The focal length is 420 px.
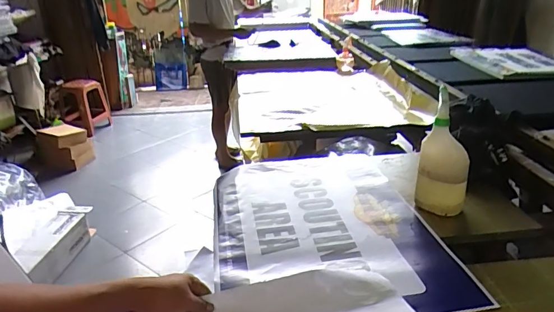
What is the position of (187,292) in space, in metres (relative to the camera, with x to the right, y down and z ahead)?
(-0.125, 0.189, 0.584)

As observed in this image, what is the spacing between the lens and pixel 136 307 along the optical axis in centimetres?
55.2

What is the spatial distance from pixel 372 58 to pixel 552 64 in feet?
2.645

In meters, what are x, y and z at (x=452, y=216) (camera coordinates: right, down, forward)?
(0.371, 0.127, 0.885)

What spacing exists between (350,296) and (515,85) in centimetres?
150.6

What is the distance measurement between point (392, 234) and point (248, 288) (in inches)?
12.81

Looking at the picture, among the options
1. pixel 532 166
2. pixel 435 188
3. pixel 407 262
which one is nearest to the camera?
pixel 407 262

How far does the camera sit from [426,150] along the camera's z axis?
0.840 meters

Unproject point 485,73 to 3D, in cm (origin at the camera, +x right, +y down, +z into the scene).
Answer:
(91.7, -36.1, 184.1)

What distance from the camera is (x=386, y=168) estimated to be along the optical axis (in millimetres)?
1095

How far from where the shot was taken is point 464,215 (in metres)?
0.880

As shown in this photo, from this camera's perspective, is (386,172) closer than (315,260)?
No

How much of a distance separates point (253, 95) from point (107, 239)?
1278mm

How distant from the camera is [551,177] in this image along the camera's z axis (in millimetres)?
911

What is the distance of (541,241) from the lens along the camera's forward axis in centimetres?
87.1

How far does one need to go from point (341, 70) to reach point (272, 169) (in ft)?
3.531

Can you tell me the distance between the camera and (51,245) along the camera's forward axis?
2.011m

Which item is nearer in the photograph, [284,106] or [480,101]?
[480,101]

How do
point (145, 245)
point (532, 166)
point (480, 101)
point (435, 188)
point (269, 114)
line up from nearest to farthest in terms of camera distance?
point (435, 188), point (532, 166), point (480, 101), point (269, 114), point (145, 245)

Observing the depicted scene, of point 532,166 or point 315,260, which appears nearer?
point 315,260

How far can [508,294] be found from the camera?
26.15 inches

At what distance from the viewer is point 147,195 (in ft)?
9.181

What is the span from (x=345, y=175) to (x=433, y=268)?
35.5cm
